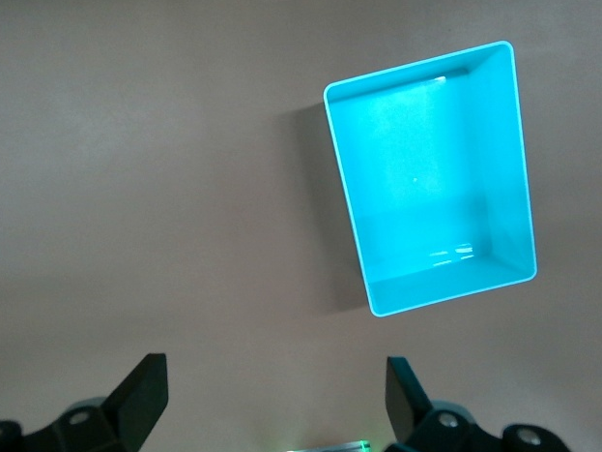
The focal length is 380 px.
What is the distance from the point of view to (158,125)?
56.3 cm

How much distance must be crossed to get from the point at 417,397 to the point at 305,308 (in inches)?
20.53

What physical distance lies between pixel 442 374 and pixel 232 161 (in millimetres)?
517

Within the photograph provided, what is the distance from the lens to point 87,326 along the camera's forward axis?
62.7cm

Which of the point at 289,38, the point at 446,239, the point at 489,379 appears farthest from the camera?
the point at 489,379

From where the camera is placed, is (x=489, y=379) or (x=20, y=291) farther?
(x=489, y=379)

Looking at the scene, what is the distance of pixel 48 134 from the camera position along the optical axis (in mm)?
562

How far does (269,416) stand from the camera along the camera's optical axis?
0.671 meters

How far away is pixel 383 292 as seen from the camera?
1.897ft

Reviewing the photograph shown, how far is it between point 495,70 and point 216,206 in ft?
1.445

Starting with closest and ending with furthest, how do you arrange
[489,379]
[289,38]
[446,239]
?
[289,38] < [446,239] < [489,379]

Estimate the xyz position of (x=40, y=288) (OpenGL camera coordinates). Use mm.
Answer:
(-427, -103, -611)

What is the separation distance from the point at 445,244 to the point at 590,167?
26.0cm

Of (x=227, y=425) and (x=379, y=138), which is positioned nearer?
(x=379, y=138)

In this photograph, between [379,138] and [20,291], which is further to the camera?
[20,291]

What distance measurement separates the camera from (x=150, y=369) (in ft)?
0.441

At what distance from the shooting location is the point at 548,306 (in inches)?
25.18

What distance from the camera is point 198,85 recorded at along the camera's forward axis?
553 mm

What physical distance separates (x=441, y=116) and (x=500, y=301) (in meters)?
0.330

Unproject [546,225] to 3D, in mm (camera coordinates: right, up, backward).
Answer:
(406, 2, -609)

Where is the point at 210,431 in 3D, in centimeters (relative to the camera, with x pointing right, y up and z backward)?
(-16.5, -37.3, -67.4)

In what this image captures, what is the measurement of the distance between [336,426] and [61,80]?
72.5 cm

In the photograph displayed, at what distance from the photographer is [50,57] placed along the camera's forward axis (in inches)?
21.26
